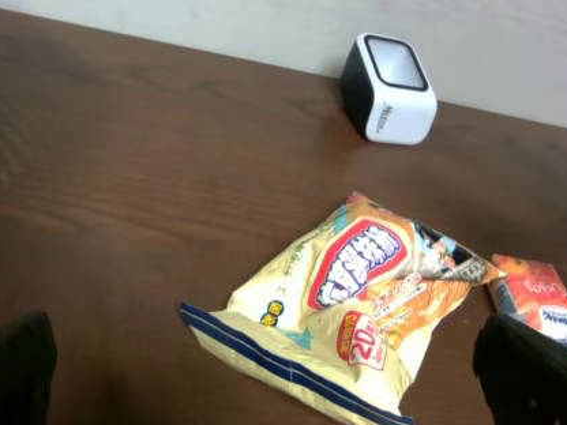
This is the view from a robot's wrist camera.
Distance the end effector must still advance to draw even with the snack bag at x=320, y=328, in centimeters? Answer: ~11.9 centimeters
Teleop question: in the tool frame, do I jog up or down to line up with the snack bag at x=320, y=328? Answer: down
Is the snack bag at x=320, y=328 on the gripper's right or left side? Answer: right
